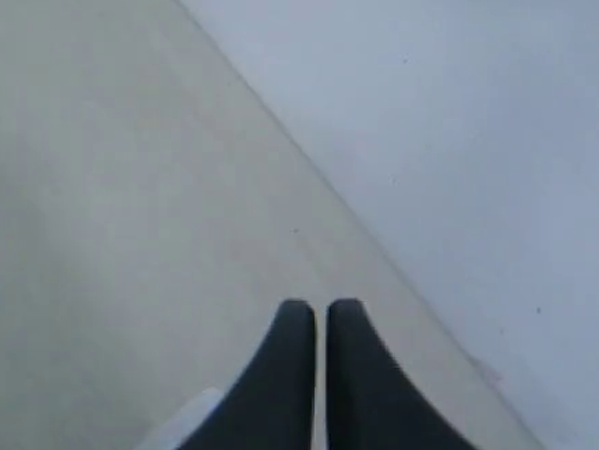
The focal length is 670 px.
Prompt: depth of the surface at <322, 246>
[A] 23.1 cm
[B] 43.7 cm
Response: B

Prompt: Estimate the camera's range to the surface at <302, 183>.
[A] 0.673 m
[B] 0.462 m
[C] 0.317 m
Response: B

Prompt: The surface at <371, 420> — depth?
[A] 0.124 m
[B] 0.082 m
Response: B

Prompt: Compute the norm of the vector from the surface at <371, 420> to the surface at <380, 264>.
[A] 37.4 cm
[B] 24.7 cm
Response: A

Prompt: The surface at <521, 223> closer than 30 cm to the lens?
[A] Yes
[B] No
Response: B

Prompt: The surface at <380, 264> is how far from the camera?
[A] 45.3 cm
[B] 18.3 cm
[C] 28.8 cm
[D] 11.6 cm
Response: A

